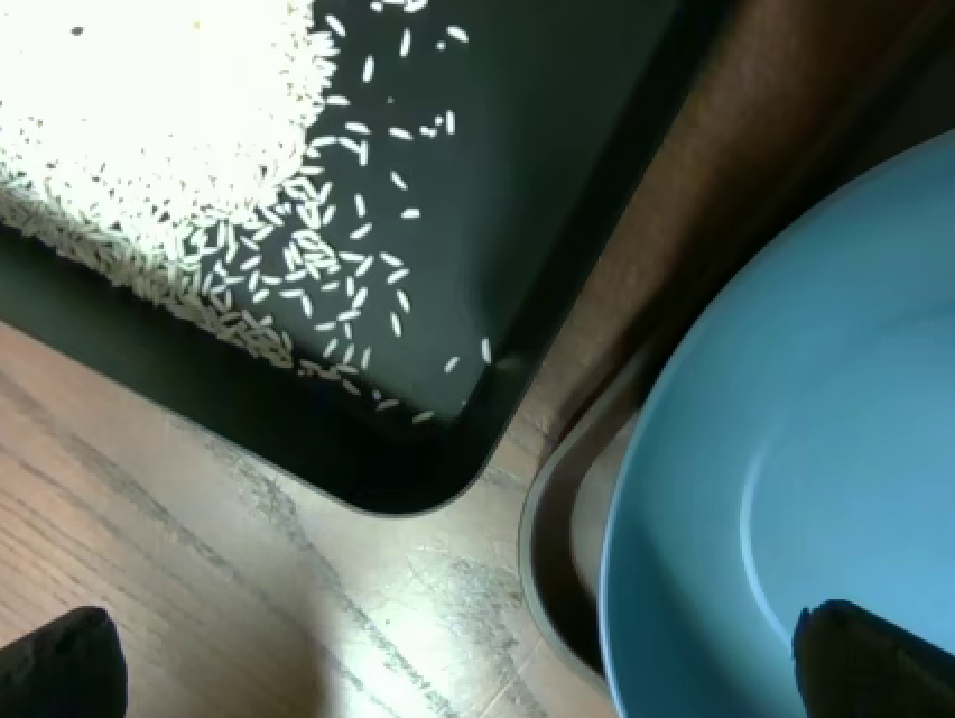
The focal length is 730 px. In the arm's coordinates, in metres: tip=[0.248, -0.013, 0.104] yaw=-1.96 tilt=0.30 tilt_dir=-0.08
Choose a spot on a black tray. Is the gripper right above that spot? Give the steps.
Black tray: at (566, 81)
Spot straight below the gripper: (480, 471)
Error right in the picture ~ 0.018 m
Error up in the picture ~ 0.095 m
Picture right, in the arm's axes = (cos(yaw), sin(yaw)) = (cos(-1.96), sin(-1.96)) = (-0.379, -0.925)
Picture up, in the arm's axes = (-sin(yaw), cos(yaw)) = (0.925, -0.379)
Move = error right * picture right + error up * picture up = 0.018 * (-0.379, -0.925) + 0.095 * (0.925, -0.379) = (0.081, -0.053) m
Target = tip + move = (0.248, -0.013) + (0.081, -0.053) = (0.329, -0.066) m
Distance to move = sqrt(0.081**2 + (-0.053)**2) = 0.097 m
Lined up (within 0.02 m)? 0.097 >= 0.02, so no
